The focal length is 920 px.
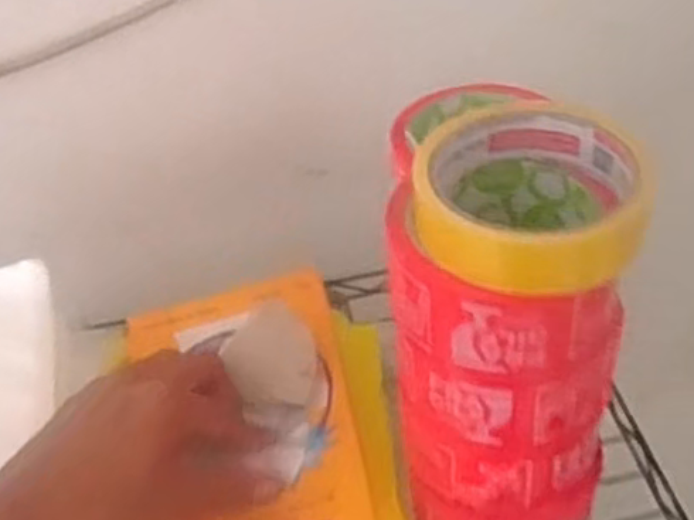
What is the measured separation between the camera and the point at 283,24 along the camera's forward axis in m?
0.61

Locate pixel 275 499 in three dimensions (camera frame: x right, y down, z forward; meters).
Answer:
(-0.036, 0.120, 0.462)

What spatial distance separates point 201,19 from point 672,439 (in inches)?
32.03

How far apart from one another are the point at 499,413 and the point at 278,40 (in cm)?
33.4

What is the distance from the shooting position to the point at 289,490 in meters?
0.47

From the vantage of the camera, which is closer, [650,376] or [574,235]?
[574,235]

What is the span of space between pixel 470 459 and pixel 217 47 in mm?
336

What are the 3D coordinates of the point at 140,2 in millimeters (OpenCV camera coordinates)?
(-127, -159, 564)

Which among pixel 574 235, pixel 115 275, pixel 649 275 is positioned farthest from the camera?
pixel 649 275

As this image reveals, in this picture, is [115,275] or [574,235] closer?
[574,235]

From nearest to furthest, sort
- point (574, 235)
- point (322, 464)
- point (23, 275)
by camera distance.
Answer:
point (574, 235) < point (322, 464) < point (23, 275)

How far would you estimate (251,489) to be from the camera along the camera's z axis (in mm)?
468

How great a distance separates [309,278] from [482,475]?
19.5cm

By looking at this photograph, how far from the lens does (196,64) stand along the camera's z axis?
614mm

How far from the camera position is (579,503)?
0.45 metres

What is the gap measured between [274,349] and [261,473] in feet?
0.22

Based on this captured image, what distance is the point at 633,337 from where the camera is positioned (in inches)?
43.61

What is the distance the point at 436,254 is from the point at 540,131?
7.5cm

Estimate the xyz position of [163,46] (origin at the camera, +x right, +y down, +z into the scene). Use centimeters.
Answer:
(-12.0, -14.0, 59.8)

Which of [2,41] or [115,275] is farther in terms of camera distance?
[115,275]

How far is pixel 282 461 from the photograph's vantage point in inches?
18.95

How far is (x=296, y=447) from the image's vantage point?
0.49 metres

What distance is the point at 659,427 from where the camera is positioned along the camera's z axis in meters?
1.12
